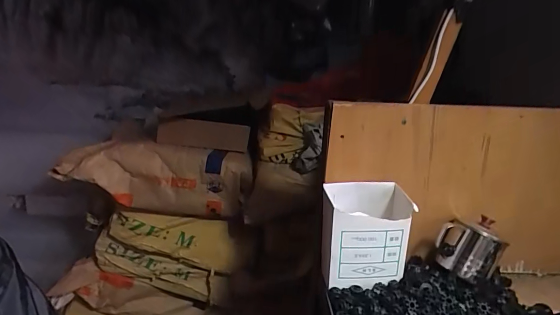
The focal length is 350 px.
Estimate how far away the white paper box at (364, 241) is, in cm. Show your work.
Opposite edges: (369, 182), (369, 288)
Physical span ≈ 16.5 cm
Apparent span = 288 − 182 = 106 px
Distance from the camera = focal length × physical span / apparent span = 350 × 16.5 / 106 = 54.5 cm
